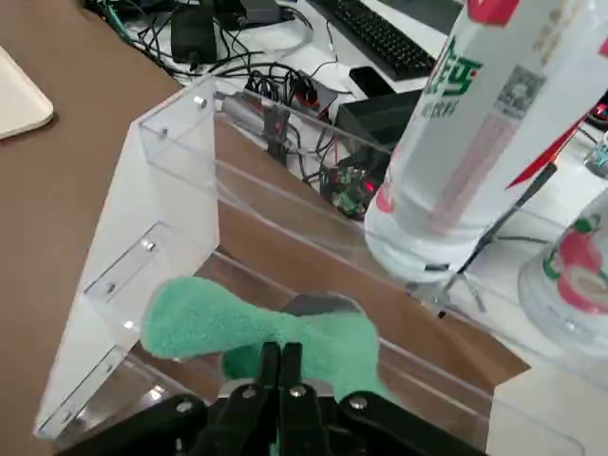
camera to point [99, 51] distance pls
About 25.7 in.
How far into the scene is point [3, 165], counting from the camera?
About 18.2 in.
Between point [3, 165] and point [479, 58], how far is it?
About 21.9 in.
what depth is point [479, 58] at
About 5.1 in.
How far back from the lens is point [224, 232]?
About 17.8 in.
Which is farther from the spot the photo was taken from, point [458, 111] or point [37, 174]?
Point [37, 174].
